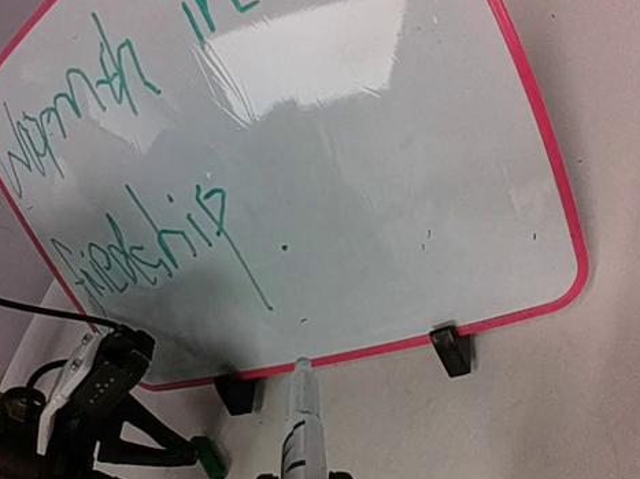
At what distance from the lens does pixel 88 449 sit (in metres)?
0.238

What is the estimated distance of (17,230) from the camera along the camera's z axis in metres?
0.629

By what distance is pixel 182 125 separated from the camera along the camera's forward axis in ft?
0.789

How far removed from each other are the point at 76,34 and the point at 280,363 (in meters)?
0.243

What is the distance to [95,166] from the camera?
270mm

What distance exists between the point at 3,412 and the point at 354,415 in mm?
223

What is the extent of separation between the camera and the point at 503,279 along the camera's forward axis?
0.763 ft

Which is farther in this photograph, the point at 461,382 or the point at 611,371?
the point at 461,382

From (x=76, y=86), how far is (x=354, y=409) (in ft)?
0.863

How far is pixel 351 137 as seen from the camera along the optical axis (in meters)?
0.221

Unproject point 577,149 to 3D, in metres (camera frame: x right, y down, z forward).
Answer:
(0.184, -0.065, 0.300)

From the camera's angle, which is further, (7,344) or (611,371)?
(7,344)

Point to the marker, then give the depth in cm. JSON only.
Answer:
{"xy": [300, 444], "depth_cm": 9.9}

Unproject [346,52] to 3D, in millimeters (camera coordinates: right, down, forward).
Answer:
(12, -84, 202)

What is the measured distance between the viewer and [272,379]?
33.6 cm

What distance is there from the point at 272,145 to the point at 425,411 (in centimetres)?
17.4

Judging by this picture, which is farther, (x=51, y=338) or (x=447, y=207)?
(x=51, y=338)

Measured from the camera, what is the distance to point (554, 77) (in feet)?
1.139
